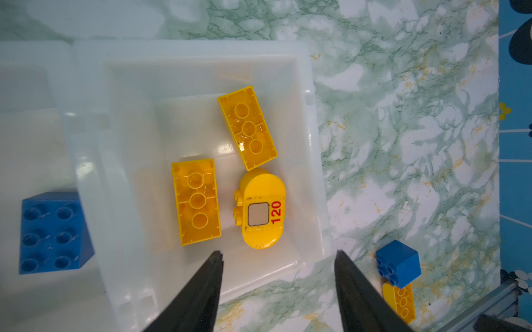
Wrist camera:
If the frame were rotated by one half-turn, where would the blue brick near <398, 258> sit relative to the rounded yellow lego near <259, 211>, right or left?
Left
To get the blue brick near <398, 258> farther from the gripper, should someone slide it left or right in the camera image?
Right
Towing the blue brick near <398, 258> and the rounded yellow lego near <259, 211> away from the lens together, is the blue brick near <398, 258> the trailing one?
No
